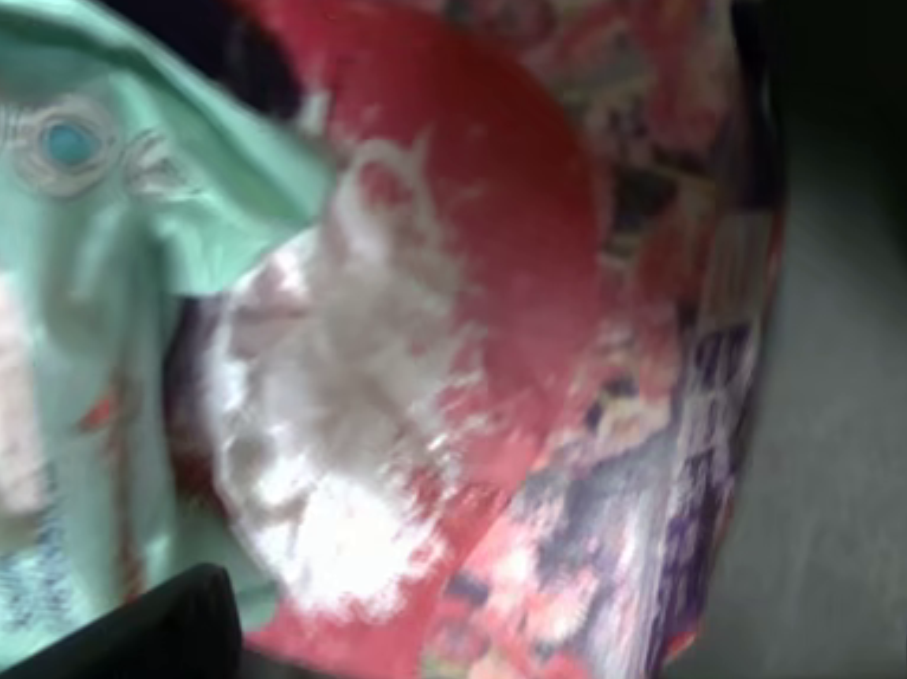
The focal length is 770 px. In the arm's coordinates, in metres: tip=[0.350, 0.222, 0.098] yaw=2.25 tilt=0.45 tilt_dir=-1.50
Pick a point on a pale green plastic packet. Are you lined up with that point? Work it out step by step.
Pale green plastic packet: at (20, 136)
Where the gripper would land: (613, 541)
Gap right in the picture ≈ -0.074 m
Gap up in the picture ≈ 0.057 m
Picture right, in the arm's axes = (cos(yaw), sin(yaw)) = (cos(2.25), sin(2.25)) = (-0.628, 0.778)
Picture up, in the arm's axes = (-sin(yaw), cos(yaw)) = (-0.778, -0.628)
Move = gap right × picture right + gap up × picture up = -0.074 × (-0.628, 0.778) + 0.057 × (-0.778, -0.628) = (0.002, -0.093) m
Goal = tip + move = (0.350, 0.222) + (0.002, -0.093) = (0.352, 0.129) m
Distance to move = √(0.002² + (-0.093)²) = 0.093 m
Lined up (within 0.02 m)? 0.093 ≥ 0.02, so no
